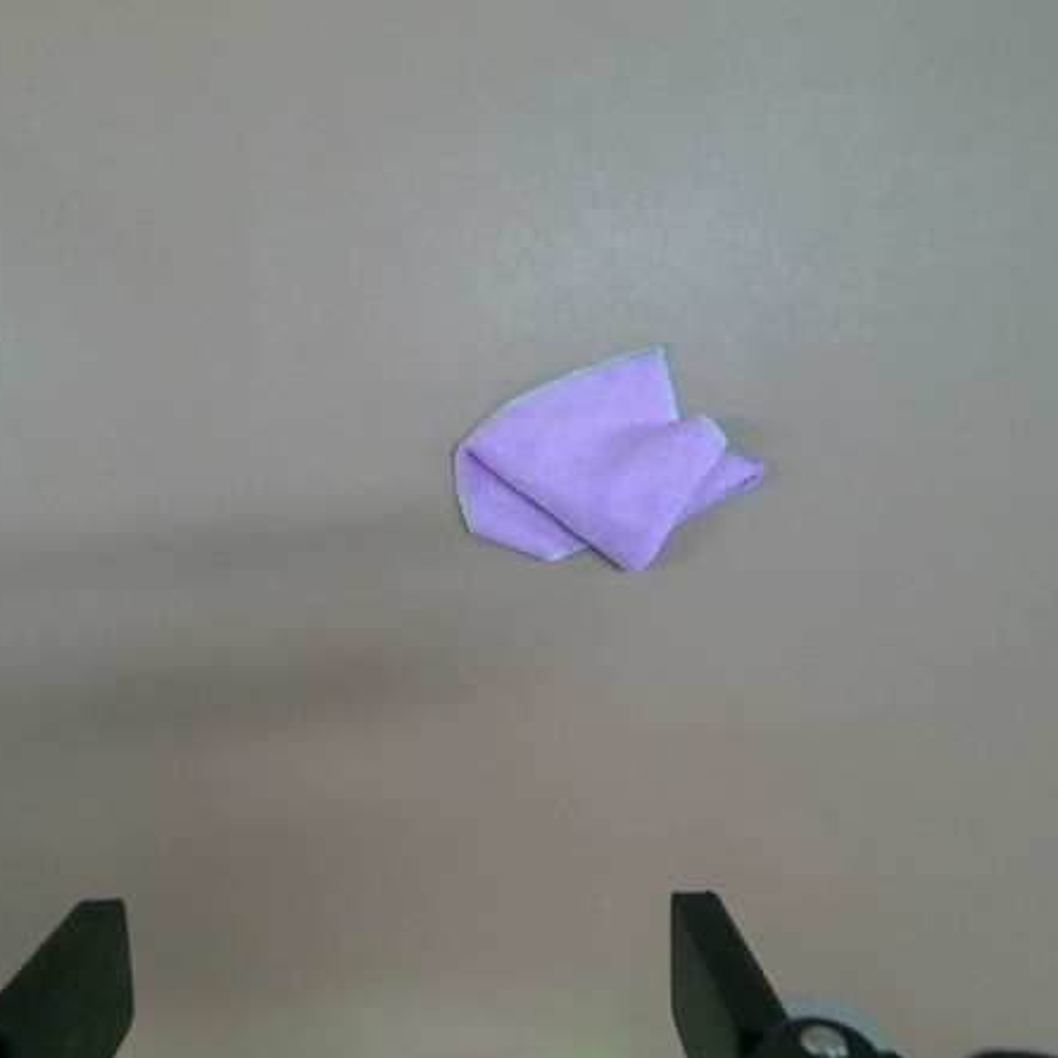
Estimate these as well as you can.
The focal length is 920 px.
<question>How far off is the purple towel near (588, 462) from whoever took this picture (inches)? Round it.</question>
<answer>I'd say 23 inches.</answer>
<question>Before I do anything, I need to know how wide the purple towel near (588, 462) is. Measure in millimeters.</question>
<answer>The purple towel near (588, 462): about 143 millimeters.</answer>
